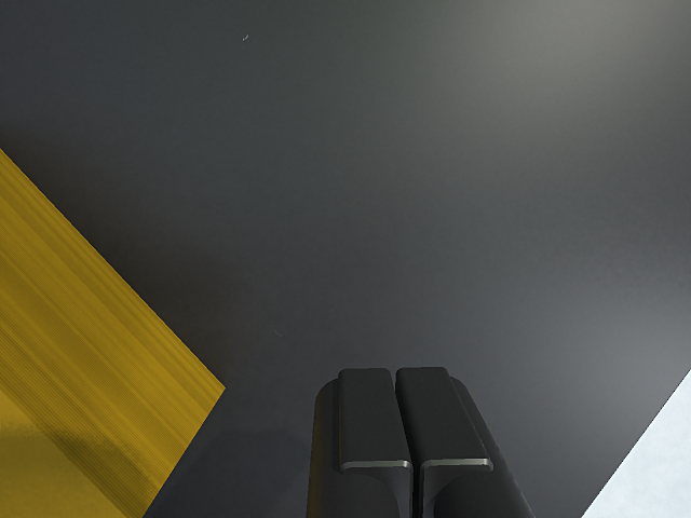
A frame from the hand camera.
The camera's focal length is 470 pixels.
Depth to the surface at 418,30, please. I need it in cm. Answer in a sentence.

In this image, the depth of the surface at 418,30 is roughly 13.5 cm.

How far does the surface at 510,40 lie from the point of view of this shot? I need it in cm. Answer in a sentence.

The surface at 510,40 lies at roughly 13.7 cm from the camera.

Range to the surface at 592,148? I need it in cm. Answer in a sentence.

The range from the camera to the surface at 592,148 is 13.9 cm.

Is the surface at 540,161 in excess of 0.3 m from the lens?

No

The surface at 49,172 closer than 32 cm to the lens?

Yes

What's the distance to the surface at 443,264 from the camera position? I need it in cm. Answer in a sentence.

Looking through the camera, the surface at 443,264 is about 13.9 cm away.

